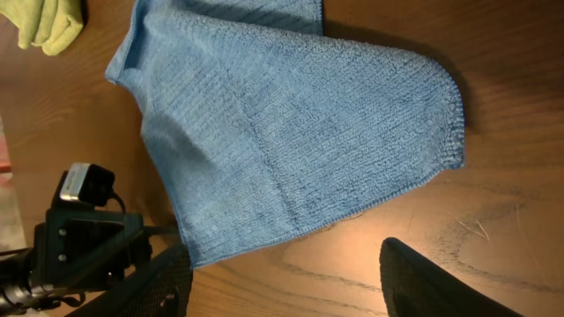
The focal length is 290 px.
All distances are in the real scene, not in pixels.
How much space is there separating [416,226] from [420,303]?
0.441 feet

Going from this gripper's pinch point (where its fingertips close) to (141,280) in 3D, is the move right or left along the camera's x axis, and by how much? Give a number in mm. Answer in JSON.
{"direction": "left", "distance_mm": 34}

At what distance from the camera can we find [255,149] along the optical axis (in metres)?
0.255

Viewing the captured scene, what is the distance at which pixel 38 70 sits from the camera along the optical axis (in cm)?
56.1

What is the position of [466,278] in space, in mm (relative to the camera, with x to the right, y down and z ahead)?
(113, 74, 171)

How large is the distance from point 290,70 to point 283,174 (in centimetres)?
8.5

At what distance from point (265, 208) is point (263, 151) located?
5.1 cm

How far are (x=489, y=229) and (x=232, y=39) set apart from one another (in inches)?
8.71

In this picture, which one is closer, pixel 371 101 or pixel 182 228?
pixel 371 101

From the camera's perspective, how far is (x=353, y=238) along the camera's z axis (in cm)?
21.2

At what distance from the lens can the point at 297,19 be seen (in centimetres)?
21.6

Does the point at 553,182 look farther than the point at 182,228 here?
No

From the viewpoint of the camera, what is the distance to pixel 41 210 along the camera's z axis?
66.7 centimetres

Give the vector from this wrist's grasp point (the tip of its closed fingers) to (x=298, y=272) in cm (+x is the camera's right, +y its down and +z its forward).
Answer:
(1.6, 6.5, 15.1)

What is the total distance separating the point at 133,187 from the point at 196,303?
0.581 feet

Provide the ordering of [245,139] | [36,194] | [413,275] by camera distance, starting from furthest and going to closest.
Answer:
[36,194] > [245,139] > [413,275]

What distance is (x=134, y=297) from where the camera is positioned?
2.60 inches

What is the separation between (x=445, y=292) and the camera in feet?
0.197

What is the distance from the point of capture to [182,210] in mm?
328

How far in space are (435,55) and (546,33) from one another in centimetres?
4.8

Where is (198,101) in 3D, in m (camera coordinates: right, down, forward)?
(-0.082, -0.057, 0.291)

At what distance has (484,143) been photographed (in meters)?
0.158

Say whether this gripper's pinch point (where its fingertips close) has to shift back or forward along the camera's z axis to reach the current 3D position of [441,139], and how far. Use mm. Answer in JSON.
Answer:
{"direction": "forward", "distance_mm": 66}

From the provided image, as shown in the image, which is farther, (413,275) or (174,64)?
(174,64)

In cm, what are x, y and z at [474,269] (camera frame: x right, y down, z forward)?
(11.6, 6.6, 16.8)

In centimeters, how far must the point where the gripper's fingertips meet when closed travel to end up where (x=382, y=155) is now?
12.3

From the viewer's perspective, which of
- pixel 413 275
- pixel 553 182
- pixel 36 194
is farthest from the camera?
pixel 36 194
